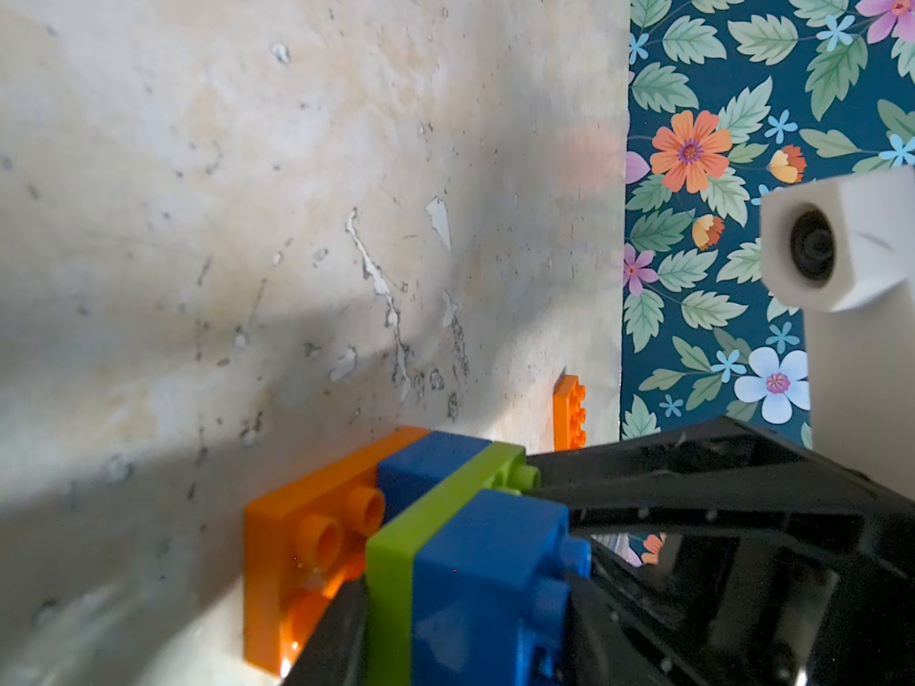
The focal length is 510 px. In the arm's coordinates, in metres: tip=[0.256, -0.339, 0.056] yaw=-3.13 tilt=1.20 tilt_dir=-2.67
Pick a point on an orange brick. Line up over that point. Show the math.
Orange brick: at (310, 551)
Going straight down, the gripper lands at: (344, 571)
Error right in the picture ≈ -0.011 m
Error up in the picture ≈ 0.009 m
Picture right, in the arm's axes = (cos(yaw), sin(yaw)) = (cos(-3.13), sin(-3.13)) = (-1.000, -0.012)
Picture up, in the arm's axes = (-sin(yaw), cos(yaw)) = (0.012, -1.000)
Move = error right × picture right + error up × picture up = -0.011 × (-1.000, -0.012) + 0.009 × (0.012, -1.000) = (0.011, -0.009) m
Goal = tip + move = (0.256, -0.339) + (0.011, -0.009) = (0.267, -0.348) m
Distance to move = √(0.011² + (-0.009)²) = 0.014 m
Lined up to begin with (within 0.02 m)? 0.014 < 0.02, so yes
